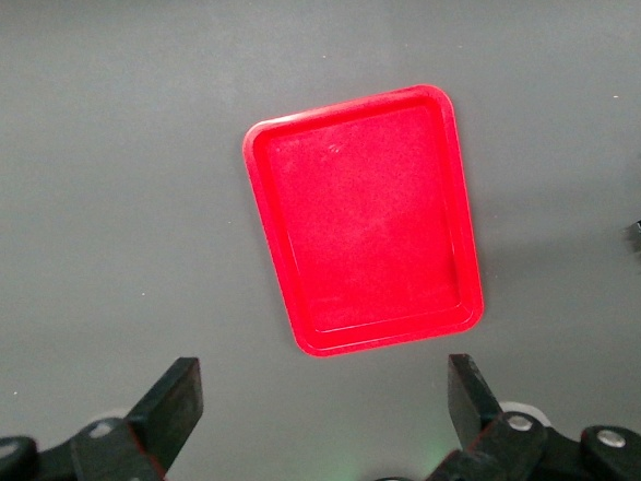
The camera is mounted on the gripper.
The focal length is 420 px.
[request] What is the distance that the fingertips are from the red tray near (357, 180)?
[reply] 41.1 cm
